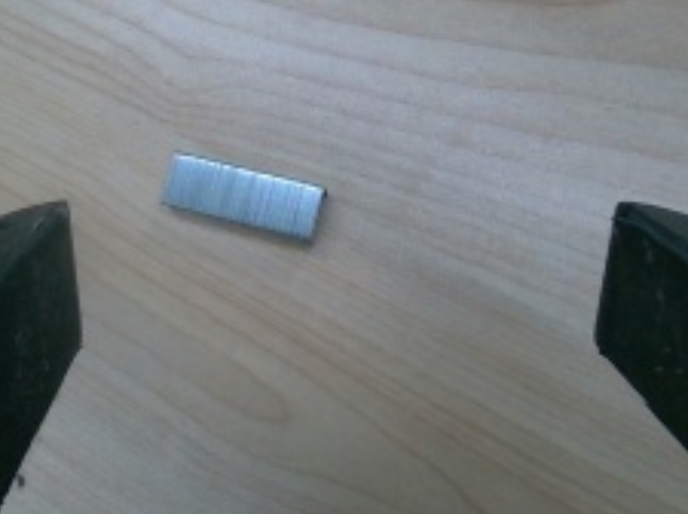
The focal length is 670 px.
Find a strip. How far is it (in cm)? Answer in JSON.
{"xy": [243, 197], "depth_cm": 14.9}
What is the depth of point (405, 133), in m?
0.153
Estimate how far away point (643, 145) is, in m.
0.144
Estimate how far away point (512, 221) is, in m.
0.146
